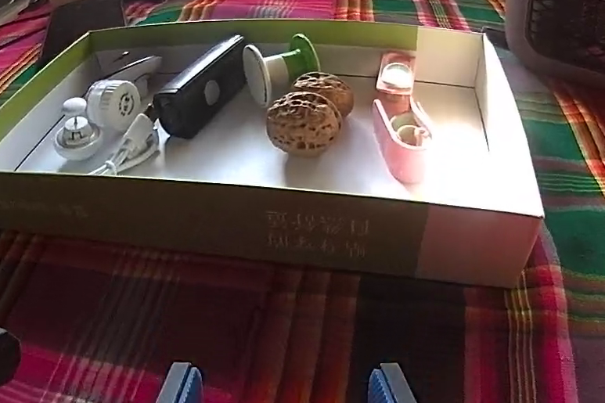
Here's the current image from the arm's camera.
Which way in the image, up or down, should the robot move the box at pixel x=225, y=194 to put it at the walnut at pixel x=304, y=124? Up.
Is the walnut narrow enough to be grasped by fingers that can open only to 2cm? No.
